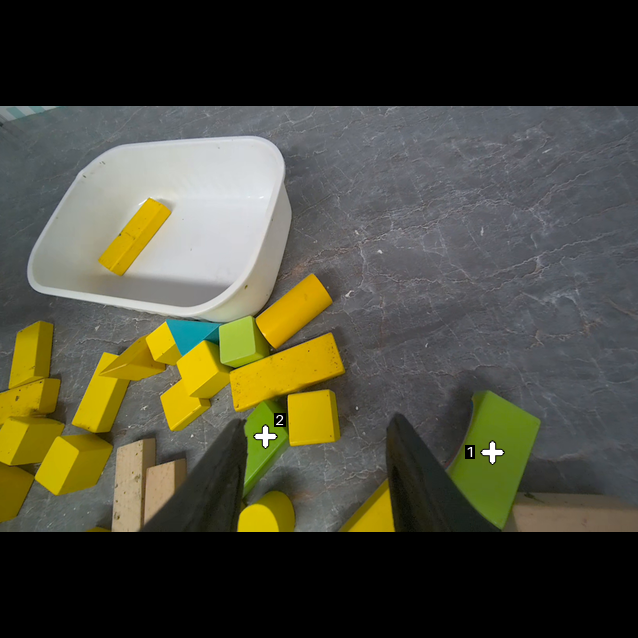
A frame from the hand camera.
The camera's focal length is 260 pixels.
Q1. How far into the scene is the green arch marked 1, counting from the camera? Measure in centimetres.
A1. About 15 cm.

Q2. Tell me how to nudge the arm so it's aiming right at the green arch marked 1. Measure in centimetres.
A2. Go 10 cm to the right and 5 cm down.

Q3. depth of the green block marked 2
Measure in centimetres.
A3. 18 cm from the camera.

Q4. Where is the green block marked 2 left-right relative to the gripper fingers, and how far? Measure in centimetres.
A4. Looks like 3 cm to the left.

